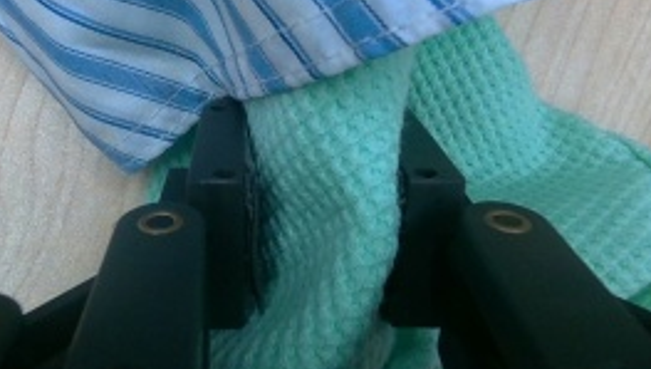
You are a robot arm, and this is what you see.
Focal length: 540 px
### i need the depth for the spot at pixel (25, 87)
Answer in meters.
0.105 meters or so.

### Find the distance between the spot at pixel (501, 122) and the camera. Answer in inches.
About 3.9 inches.

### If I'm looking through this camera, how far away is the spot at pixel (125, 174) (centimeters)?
10.0 centimeters.

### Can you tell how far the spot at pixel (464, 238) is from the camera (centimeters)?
Roughly 7.5 centimeters from the viewpoint.

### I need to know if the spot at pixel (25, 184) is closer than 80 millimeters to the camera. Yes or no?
no

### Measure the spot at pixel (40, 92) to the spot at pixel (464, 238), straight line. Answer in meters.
That's roughly 0.088 meters.

